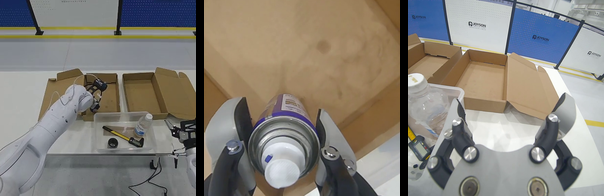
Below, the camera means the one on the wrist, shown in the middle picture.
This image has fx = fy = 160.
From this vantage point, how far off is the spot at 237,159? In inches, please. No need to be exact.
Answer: 3
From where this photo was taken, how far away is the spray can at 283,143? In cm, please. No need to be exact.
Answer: 9
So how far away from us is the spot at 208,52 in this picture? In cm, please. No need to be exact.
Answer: 20
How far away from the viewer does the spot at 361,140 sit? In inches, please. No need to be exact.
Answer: 6
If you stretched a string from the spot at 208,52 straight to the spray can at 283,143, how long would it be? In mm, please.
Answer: 175
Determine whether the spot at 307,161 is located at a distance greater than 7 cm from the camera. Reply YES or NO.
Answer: YES.
